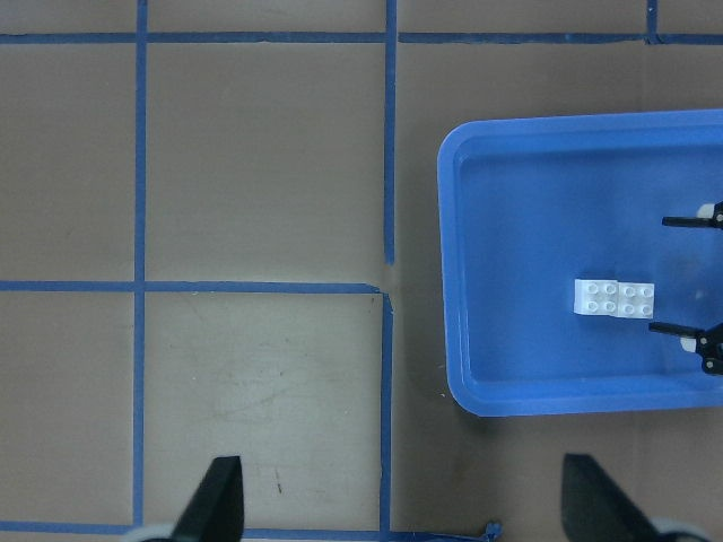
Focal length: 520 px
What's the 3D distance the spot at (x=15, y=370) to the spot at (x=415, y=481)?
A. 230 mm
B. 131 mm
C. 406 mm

C

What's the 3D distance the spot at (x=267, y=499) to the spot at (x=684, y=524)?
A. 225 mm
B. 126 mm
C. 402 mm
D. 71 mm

C

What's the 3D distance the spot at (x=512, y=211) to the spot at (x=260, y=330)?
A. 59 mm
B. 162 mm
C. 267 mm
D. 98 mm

C

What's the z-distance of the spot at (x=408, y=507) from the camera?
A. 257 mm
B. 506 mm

B

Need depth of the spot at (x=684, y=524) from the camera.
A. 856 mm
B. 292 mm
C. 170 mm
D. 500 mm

D

